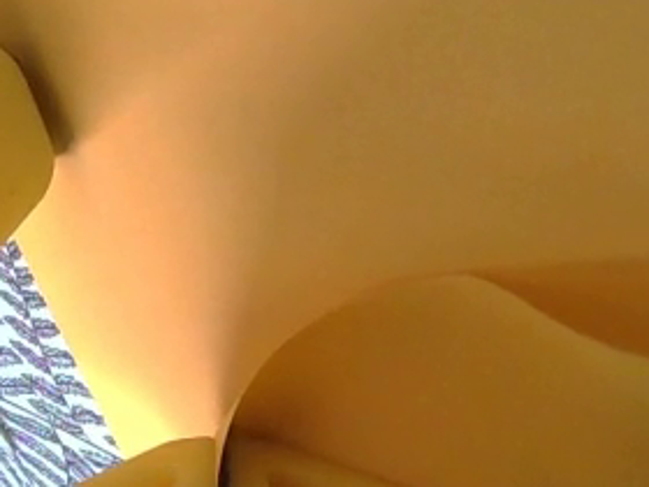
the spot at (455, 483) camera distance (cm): 7.7
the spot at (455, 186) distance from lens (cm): 6.2
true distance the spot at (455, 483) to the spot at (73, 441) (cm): 6.5
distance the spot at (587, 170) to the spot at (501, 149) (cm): 0.5
